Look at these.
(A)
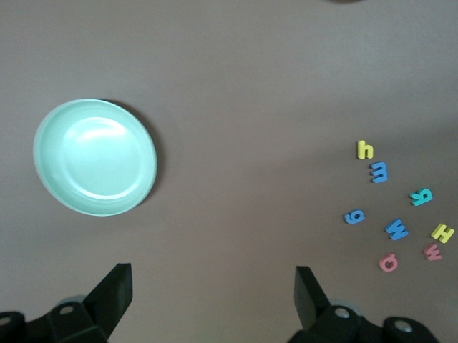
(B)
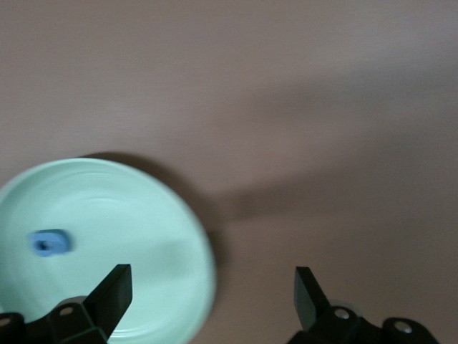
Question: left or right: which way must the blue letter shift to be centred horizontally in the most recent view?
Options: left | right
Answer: right

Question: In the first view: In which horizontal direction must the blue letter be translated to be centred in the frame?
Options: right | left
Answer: left

